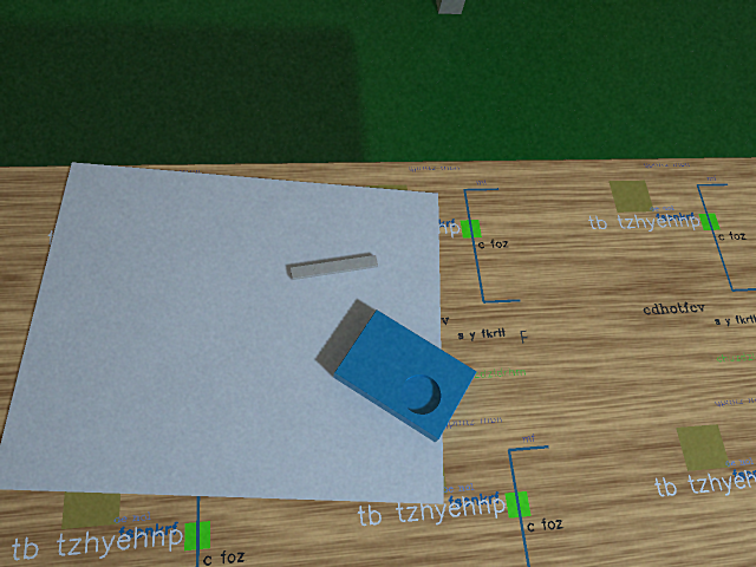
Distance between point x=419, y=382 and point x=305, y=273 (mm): 119 mm
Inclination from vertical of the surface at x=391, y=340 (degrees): 90°
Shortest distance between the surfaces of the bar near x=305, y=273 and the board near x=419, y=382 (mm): 39 mm
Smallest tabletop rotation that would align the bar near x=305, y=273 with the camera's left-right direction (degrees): 12°
